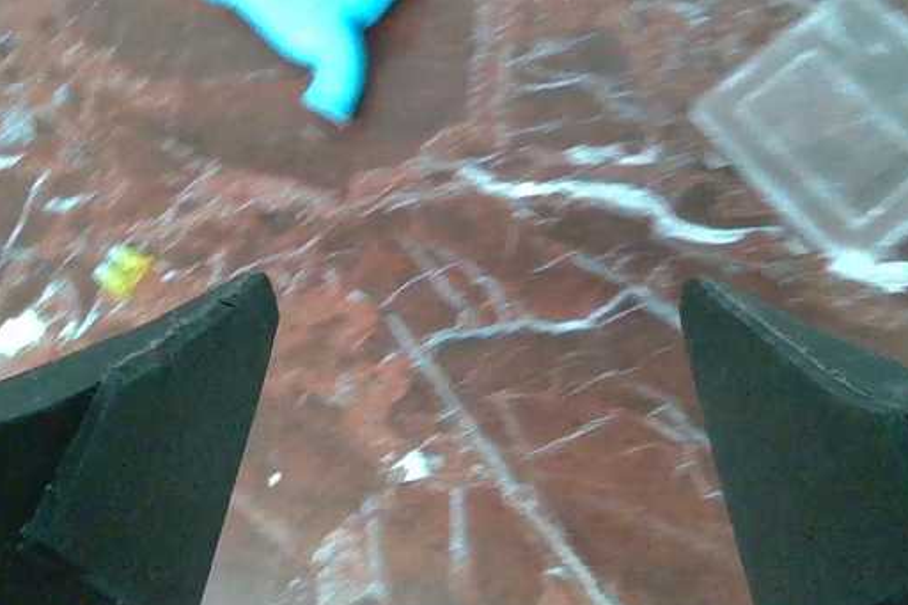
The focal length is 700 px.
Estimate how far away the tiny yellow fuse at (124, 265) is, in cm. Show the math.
Actual size ≈ 2.0 cm
Edge pixels: (107, 289), (138, 248)
Apparent size = √((138 - 107)² + (289 - 248)²) = 51 px
Depth = focal length · actual size / apparent size = 700 · 2.0 / 51 = 27.5 cm
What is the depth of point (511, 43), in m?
0.301
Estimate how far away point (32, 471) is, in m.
0.068
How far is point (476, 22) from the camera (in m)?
0.305
